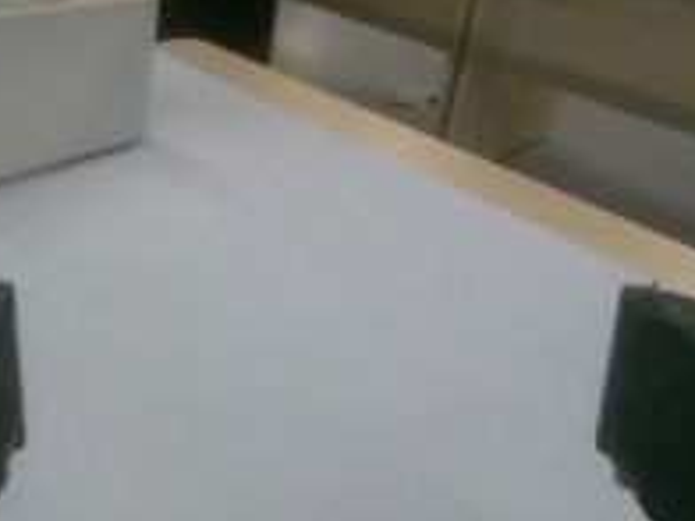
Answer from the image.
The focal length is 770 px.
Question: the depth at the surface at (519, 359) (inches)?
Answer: 13.6 inches

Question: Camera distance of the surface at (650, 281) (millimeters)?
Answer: 423 millimeters

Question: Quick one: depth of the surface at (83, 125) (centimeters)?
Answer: 43.0 centimeters

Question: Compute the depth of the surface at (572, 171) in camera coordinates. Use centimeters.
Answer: 236.3 centimeters

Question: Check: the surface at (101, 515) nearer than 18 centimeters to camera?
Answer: nope

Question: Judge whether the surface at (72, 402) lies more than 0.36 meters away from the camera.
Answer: nope

